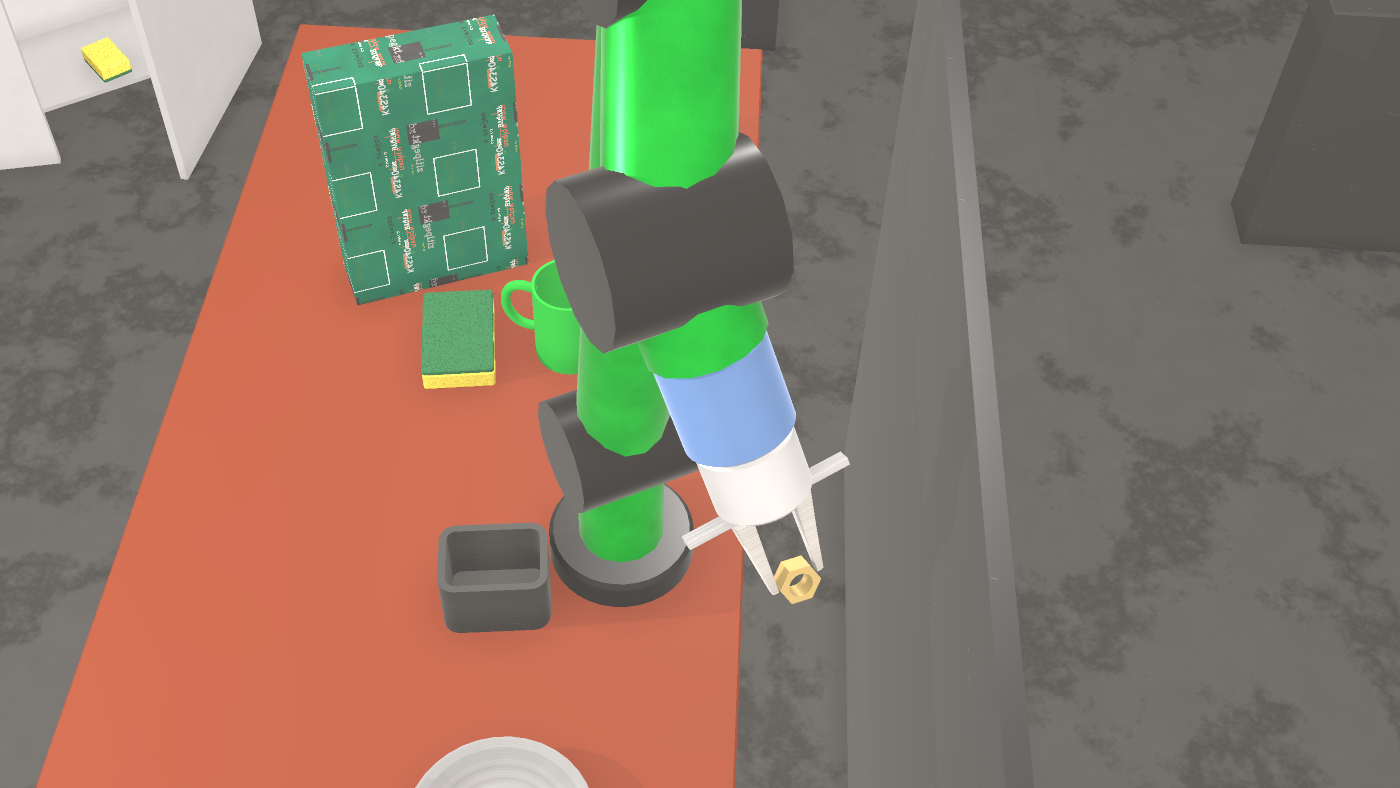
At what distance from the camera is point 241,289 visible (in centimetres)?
167.0

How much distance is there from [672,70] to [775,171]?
2215 millimetres

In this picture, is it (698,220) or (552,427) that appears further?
(552,427)

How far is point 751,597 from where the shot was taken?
7.921 feet

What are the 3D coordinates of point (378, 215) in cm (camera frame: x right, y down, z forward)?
(-32.1, -17.8, 157.8)

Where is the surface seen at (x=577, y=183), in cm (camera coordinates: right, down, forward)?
(-6.7, -11.5, 86.1)

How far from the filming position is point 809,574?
1.030m

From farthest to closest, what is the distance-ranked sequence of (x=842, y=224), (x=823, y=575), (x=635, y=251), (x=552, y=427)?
(x=842, y=224) > (x=823, y=575) > (x=552, y=427) > (x=635, y=251)

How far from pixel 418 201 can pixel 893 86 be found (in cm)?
182.0

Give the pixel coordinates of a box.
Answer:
(421,156)

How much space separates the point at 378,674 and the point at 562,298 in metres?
0.442

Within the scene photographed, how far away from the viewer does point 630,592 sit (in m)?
1.409

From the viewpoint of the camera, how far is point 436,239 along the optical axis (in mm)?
1630

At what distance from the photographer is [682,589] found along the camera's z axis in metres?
1.444

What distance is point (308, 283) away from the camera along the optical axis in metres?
1.678

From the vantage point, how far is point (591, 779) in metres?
1.320

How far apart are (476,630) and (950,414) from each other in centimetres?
47.4

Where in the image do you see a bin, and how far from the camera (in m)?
[494, 564], 1.441 m
